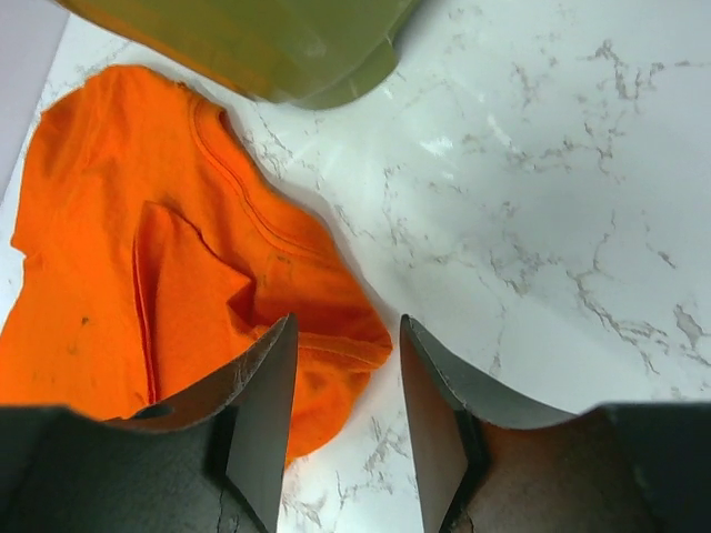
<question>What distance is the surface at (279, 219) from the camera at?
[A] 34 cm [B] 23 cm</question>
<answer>B</answer>
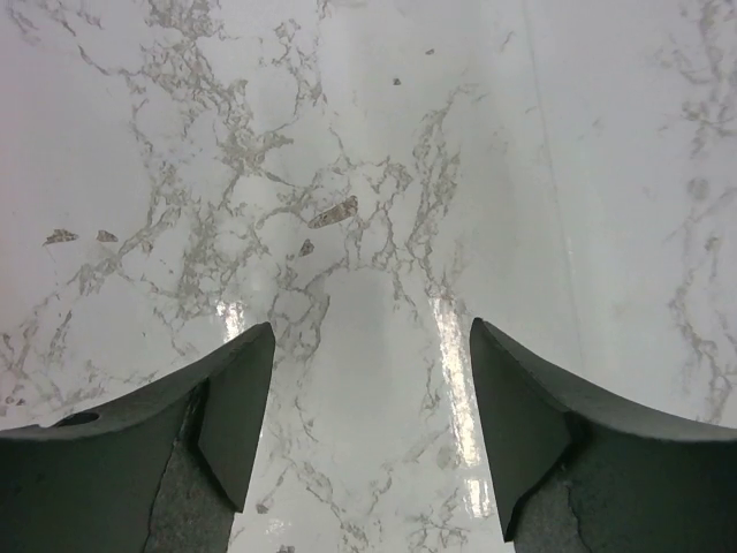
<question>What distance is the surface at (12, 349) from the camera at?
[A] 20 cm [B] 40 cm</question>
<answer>A</answer>
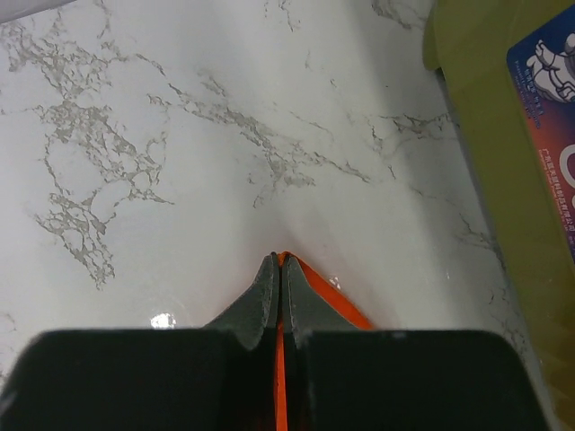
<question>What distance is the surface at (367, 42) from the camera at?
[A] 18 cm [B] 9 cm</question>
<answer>A</answer>
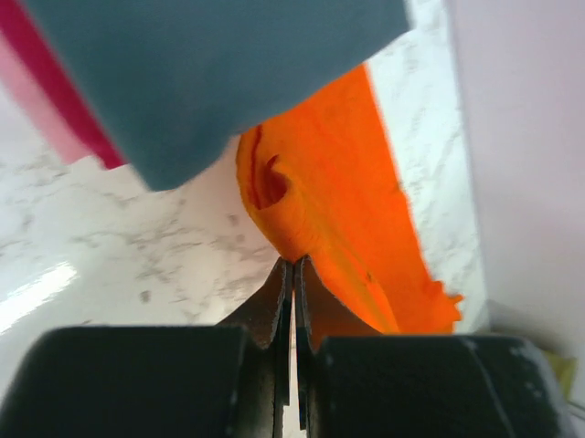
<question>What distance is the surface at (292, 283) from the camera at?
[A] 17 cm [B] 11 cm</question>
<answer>B</answer>
